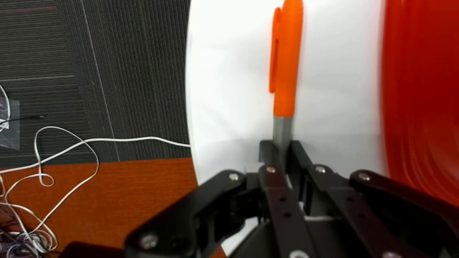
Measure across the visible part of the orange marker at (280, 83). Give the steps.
Actual span ≈ 1.6 cm
Opposite edges: (269, 82), (296, 85)
Span in pixels = √((296 - 269)² + (85 - 82)²) = 27 px
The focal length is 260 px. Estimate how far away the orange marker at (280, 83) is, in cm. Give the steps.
Distance from the camera = focal length × actual span / span in pixels = 260 × 1.6 / 27 = 15.4 cm
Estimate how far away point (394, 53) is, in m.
0.149
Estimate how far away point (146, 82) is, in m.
0.887
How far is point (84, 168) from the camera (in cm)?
102.5
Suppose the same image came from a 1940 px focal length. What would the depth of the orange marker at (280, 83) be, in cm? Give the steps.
Distance from the camera = focal length × actual span / span in pixels = 1940 × 1.6 / 27 = 115.0 cm
